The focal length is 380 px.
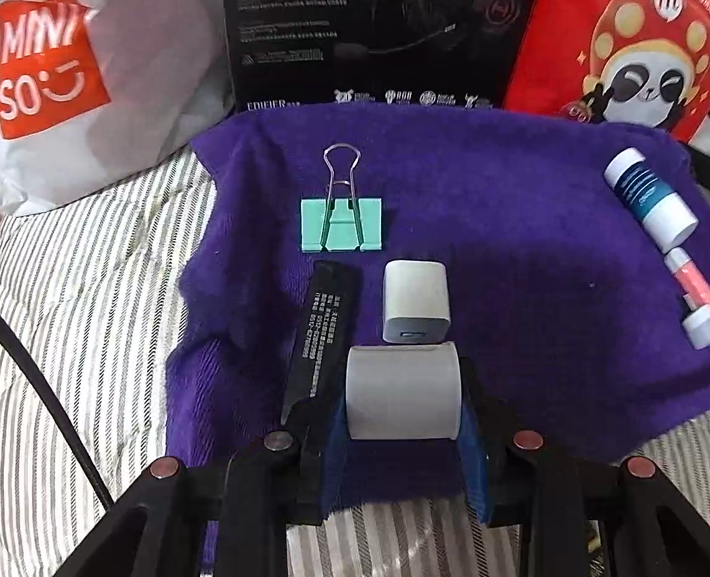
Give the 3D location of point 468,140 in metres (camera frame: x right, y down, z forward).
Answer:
(0.072, -0.097, 0.227)

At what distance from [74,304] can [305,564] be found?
187 millimetres

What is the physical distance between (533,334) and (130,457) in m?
0.205

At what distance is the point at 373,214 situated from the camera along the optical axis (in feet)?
0.627

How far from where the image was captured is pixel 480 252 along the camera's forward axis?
0.200 metres

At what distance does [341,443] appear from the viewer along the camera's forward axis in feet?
0.307

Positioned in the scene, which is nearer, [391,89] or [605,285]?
[605,285]

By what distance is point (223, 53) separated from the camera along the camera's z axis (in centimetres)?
22.5

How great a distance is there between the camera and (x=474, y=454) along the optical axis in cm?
8.1

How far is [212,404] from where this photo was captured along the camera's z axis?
0.410ft

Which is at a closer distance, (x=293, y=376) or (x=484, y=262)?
(x=293, y=376)

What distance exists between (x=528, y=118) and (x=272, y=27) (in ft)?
0.600

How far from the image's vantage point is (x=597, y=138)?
0.736ft

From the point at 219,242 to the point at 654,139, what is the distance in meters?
0.325

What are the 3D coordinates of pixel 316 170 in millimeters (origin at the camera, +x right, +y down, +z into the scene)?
(-24, -71, 222)

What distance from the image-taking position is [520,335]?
0.571 feet
